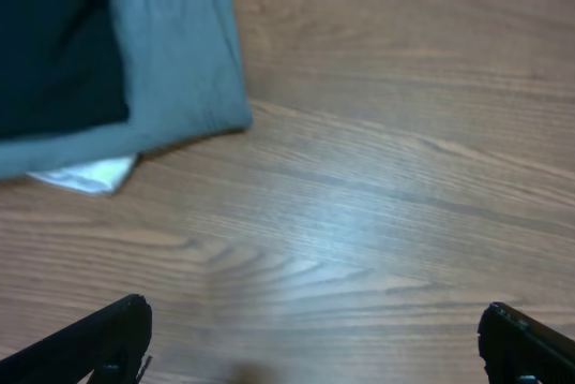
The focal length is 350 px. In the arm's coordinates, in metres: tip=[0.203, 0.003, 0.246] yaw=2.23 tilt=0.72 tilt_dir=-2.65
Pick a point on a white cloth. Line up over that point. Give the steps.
White cloth: at (81, 174)
Where the gripper would land: (276, 290)
Gap right in the image ≈ -0.179 m
Gap up in the image ≈ 0.098 m
Image right, in the arm's axes = (cos(yaw), sin(yaw)) = (cos(2.23), sin(2.23)) = (-0.612, 0.790)
Image up, in the arm's axes = (-sin(yaw), cos(yaw)) = (-0.790, -0.612)
Move = gap right × image right + gap up × image up = -0.179 × (-0.612, 0.790) + 0.098 × (-0.790, -0.612) = (0.032, -0.201) m
New position = tip + move = (0.203, 0.003) + (0.032, -0.201) = (0.235, -0.198) m
Length of the move = √(0.032² + (-0.201)²) = 0.204 m
Lined up to begin with (within 0.02 m)? 0.204 ≥ 0.02, so no
